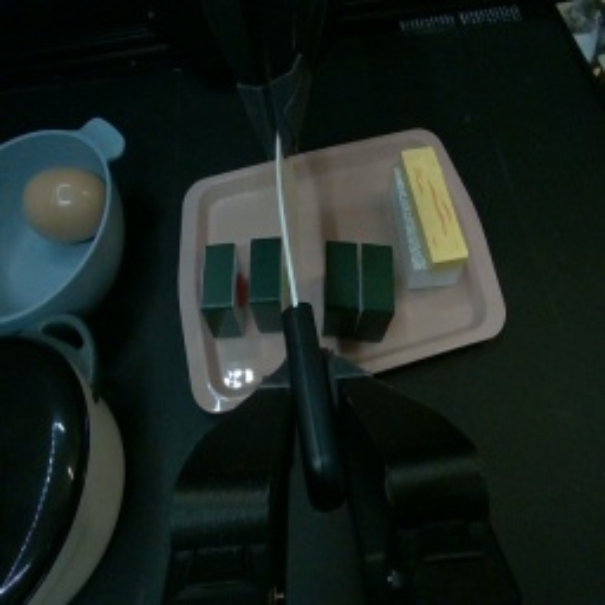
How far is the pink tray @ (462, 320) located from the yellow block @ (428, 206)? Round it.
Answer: 7 centimeters
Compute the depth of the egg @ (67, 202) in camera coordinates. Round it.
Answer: 28 centimeters
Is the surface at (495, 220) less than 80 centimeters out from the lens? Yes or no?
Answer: Yes
